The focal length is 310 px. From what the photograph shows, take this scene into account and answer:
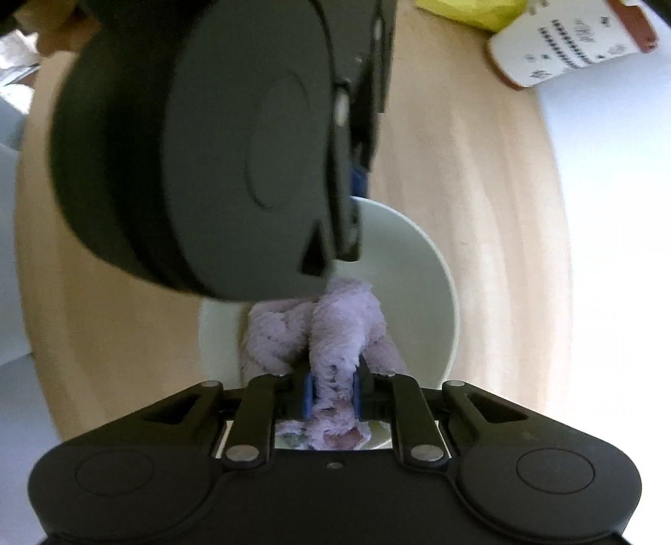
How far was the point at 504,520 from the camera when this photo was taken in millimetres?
34

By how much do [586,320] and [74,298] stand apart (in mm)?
504

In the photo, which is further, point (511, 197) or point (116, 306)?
point (511, 197)

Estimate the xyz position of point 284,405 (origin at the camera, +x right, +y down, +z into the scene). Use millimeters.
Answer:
(-15, 36, 95)

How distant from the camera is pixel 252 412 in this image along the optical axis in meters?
0.074

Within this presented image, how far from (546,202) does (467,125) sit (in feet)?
0.401

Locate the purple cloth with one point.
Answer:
[335,330]

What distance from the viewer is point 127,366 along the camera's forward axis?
0.182 m

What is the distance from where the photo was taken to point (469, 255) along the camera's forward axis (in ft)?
0.775

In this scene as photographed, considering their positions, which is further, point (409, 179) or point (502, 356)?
point (502, 356)

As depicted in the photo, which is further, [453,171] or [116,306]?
[453,171]

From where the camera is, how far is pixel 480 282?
0.240 meters

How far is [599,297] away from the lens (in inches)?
10.26

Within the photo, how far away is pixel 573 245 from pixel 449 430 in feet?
1.099

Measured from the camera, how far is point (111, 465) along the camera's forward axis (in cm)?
4.3

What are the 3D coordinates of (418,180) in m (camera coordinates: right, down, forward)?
(0.065, -0.085, 0.222)

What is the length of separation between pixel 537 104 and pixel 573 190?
113mm

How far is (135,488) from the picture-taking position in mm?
39
